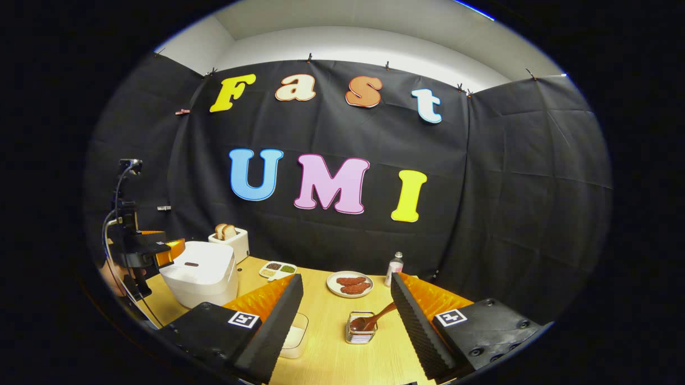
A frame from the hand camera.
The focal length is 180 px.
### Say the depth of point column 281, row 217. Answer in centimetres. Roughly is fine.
Roughly 91 cm.

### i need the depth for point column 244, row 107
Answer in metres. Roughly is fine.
The camera is 0.87 m from point column 244, row 107.

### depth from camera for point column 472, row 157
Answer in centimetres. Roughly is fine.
Approximately 85 cm.

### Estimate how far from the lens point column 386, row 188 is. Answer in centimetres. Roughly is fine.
That's 89 cm.

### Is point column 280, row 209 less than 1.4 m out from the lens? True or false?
True

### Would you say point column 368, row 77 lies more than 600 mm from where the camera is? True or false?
True

